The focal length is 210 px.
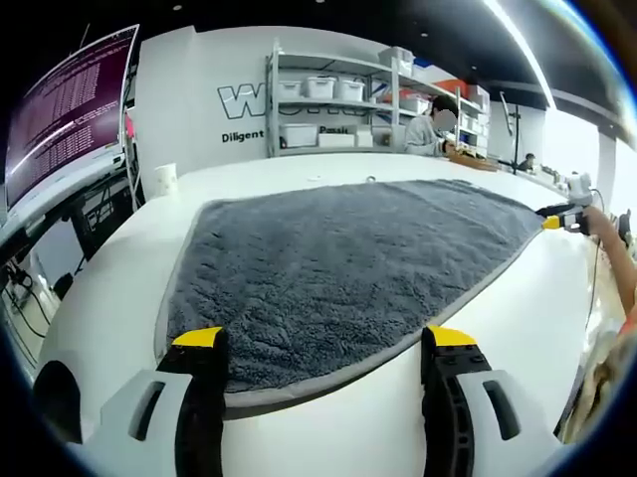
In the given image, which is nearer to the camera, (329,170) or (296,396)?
(296,396)

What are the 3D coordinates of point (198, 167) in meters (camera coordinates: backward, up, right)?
(-2.151, 0.857, -1.505)

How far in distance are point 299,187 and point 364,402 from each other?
0.405 metres

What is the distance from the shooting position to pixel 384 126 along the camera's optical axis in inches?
112.06

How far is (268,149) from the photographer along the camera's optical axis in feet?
8.034

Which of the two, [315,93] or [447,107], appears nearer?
[447,107]

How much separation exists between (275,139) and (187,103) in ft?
4.204

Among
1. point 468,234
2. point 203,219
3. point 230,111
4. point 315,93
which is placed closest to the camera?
point 468,234

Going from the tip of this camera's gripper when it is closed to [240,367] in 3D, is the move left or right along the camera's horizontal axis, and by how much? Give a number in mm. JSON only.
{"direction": "left", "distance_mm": 41}

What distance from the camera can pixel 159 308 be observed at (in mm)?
128

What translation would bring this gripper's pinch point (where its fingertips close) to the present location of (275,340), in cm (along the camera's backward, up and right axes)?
(1.3, -1.0, -2.5)

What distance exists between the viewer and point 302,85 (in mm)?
1902

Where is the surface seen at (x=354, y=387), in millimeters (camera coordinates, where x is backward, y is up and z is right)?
(-90, -78, 17)

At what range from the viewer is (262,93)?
2.101m

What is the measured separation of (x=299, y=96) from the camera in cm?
191.9

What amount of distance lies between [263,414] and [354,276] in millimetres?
121

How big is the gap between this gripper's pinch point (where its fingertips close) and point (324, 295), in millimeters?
25

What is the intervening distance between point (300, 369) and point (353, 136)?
2778 millimetres

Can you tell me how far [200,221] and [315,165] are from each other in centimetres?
51.7

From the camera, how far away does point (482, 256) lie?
0.602 feet

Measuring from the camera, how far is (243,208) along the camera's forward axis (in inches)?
11.79

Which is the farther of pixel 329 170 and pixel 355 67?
pixel 355 67

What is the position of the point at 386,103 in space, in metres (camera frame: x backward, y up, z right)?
(-2.541, 1.968, 0.947)

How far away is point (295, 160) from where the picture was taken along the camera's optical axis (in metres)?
0.854

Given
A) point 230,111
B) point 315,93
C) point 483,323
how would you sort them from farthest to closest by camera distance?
point 230,111 → point 315,93 → point 483,323

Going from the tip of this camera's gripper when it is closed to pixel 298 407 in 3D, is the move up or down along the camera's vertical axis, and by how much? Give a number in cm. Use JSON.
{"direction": "down", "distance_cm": 3.4}

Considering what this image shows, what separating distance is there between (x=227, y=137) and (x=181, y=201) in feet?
7.474
